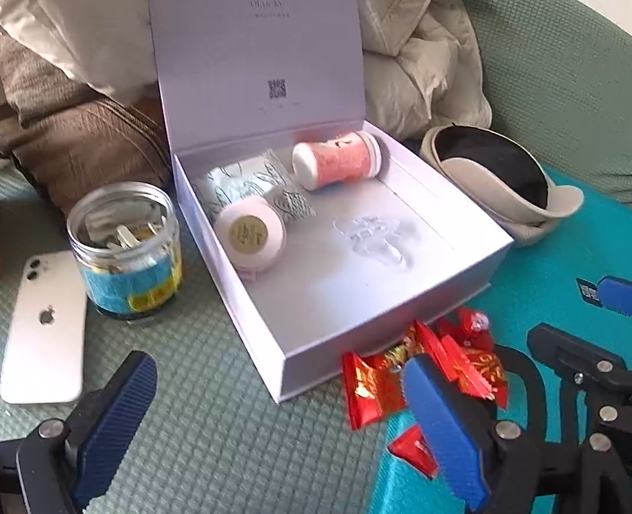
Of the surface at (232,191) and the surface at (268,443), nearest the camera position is the surface at (268,443).
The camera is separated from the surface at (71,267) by 25.3 cm.
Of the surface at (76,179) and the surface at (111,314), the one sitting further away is the surface at (76,179).
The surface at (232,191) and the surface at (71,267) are 15.6 cm apart.
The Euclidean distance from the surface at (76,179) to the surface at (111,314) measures 15.6 cm.
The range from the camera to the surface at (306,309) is 27.0 cm.
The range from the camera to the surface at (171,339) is 23.8 cm.
